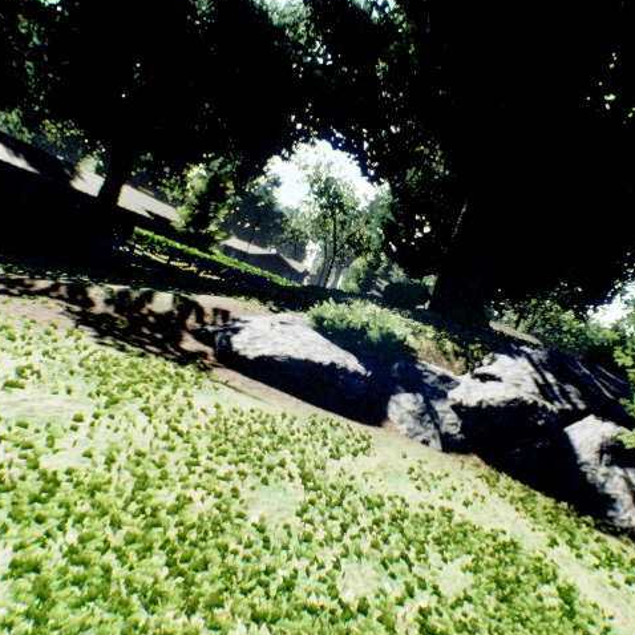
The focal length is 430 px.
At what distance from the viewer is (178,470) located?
466 centimetres

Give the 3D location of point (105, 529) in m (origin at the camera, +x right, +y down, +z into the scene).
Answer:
(-1.65, 1.66, 3.55)

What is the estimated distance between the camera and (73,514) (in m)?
3.59

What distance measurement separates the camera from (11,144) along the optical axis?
123ft

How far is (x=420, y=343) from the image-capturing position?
11964 millimetres

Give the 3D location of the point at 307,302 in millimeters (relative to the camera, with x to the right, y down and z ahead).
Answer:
(-290, -539, 14364)

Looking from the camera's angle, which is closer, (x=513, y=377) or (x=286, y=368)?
(x=286, y=368)

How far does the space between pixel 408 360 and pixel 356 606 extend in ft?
23.8

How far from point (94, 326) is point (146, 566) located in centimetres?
670

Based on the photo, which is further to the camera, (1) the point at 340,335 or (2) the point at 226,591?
(1) the point at 340,335

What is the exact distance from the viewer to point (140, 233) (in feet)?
174

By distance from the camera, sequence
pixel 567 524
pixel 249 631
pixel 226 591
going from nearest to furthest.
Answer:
pixel 249 631 < pixel 226 591 < pixel 567 524

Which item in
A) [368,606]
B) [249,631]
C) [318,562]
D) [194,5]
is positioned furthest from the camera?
[194,5]

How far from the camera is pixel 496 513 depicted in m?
6.56

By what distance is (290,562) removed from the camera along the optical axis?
3.81 m

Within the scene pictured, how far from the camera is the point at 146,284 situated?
13474 millimetres

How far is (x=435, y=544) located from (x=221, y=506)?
2.59 metres

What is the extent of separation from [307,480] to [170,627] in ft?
9.27

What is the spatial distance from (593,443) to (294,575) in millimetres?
8158

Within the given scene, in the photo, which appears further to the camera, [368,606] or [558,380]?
[558,380]

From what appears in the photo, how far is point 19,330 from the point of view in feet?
23.6

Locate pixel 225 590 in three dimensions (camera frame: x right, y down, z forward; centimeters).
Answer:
(-68, 204, 334)

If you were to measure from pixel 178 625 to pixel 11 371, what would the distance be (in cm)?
423
